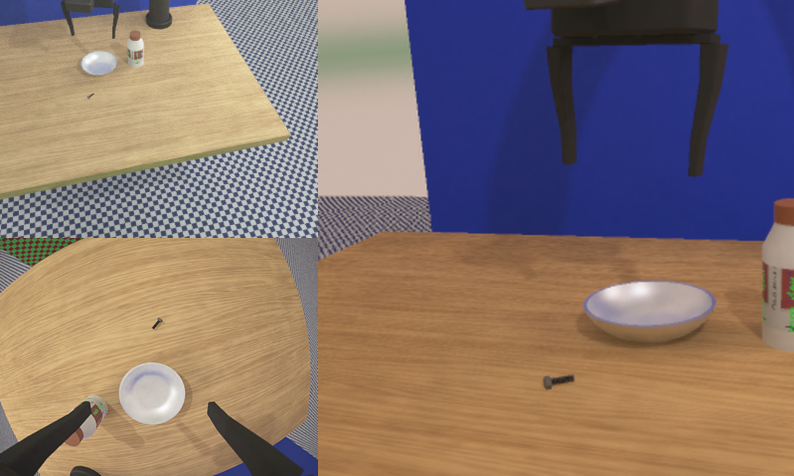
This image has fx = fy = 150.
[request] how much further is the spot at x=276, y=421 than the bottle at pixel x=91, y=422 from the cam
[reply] 0.094 m
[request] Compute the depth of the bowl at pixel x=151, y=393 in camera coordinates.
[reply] 0.241 m
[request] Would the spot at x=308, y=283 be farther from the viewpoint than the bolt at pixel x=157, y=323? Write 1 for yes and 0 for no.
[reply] 1
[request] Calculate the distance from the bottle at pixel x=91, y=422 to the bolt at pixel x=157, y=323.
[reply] 0.176 m
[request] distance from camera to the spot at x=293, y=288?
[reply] 0.242 m
